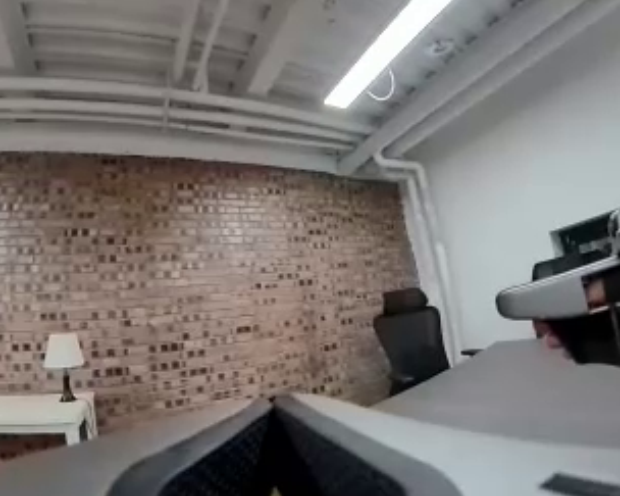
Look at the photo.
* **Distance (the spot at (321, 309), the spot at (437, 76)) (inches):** 74
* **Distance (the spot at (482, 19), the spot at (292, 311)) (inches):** 97
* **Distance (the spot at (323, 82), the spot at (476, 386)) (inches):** 88
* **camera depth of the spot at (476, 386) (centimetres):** 97
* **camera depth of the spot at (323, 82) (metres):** 2.27
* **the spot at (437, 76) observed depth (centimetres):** 196
